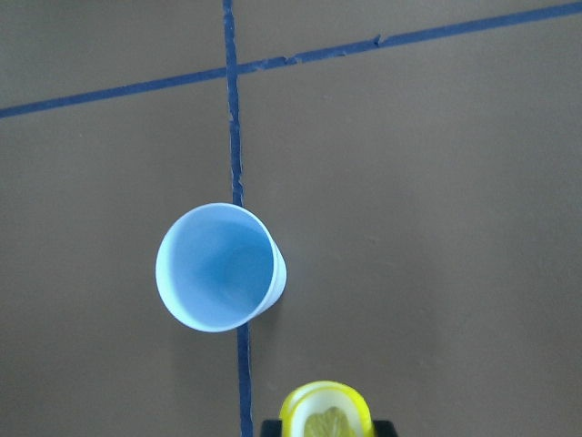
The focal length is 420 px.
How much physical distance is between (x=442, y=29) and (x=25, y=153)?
404 millimetres

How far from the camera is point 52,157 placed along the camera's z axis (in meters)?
0.40

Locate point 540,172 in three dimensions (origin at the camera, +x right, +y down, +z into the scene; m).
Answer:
(0.187, -0.034, 0.317)

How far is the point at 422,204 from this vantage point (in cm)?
32.8

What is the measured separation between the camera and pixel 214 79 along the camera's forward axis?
38.8 cm

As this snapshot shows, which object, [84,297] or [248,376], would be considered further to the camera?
[84,297]

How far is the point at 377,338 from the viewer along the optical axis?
31.1 cm

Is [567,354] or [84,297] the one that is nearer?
[567,354]

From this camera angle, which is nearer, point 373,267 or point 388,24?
point 373,267

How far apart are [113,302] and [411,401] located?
25.0 centimetres

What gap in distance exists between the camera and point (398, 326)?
310 millimetres

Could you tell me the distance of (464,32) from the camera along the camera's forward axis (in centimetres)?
35.4

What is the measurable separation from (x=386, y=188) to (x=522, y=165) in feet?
0.34

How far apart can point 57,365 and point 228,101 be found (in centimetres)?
26.9

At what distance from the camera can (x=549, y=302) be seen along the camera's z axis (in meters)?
0.30

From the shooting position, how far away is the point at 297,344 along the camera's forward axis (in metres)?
0.32

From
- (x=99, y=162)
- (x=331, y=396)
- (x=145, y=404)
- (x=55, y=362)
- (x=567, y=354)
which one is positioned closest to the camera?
(x=331, y=396)

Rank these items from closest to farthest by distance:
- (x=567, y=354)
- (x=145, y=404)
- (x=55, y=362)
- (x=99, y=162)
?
1. (x=567, y=354)
2. (x=145, y=404)
3. (x=55, y=362)
4. (x=99, y=162)

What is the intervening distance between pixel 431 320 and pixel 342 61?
228 millimetres

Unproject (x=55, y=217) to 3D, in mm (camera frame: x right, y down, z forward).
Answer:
(-217, 0, 386)

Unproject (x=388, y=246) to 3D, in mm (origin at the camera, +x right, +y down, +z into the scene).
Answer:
(75, 22, 325)

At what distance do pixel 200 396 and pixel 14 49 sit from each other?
1.326ft

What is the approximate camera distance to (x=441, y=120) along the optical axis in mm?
340
